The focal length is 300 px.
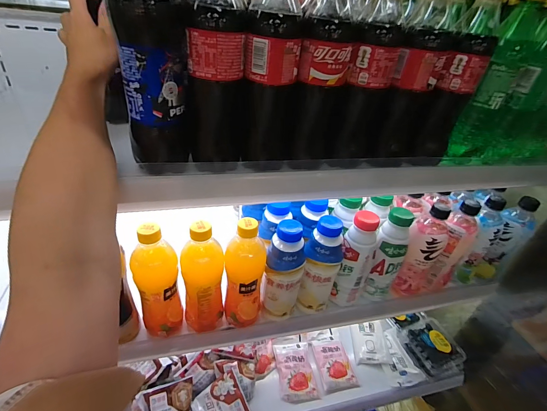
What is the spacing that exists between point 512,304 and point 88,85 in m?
1.131

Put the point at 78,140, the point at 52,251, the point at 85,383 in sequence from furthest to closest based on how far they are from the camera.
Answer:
the point at 78,140
the point at 52,251
the point at 85,383

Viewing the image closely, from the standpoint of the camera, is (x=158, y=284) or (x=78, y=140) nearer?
(x=78, y=140)

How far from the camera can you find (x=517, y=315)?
0.861 m

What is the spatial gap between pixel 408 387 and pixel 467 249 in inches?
15.08

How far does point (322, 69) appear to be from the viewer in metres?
0.335

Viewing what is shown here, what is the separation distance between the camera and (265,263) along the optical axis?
0.460m

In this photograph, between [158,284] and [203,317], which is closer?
[158,284]

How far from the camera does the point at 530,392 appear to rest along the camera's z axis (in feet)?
2.705

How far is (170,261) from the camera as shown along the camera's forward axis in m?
0.418

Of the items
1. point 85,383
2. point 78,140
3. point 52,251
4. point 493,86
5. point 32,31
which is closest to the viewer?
point 85,383

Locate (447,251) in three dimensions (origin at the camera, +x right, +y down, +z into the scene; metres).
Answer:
(0.322, 0.085, 0.552)

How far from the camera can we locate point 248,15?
30.4 cm

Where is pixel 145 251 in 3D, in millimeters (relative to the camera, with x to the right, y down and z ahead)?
(-171, 61, 399)

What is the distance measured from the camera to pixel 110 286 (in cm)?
24.7

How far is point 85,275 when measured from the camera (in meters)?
0.232

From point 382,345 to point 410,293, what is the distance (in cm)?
27.3

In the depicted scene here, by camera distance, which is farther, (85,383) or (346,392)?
(346,392)

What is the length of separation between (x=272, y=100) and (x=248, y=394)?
2.027ft

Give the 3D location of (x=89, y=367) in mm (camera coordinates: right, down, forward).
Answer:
(-126, 111, 205)

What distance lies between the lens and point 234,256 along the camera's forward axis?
439 millimetres

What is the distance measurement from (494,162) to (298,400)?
0.619 meters

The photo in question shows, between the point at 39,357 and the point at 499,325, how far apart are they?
3.718ft
